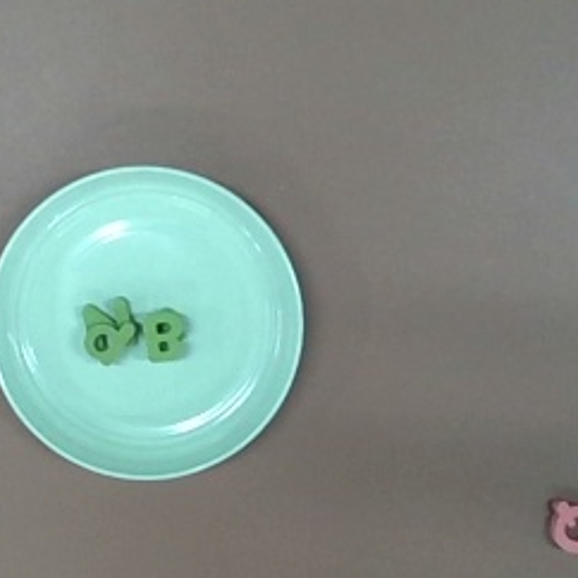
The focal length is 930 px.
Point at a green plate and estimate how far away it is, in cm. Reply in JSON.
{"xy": [154, 237], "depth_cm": 59.8}
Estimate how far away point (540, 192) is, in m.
0.59
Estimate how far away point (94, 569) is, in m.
0.64
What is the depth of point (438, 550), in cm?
62.2
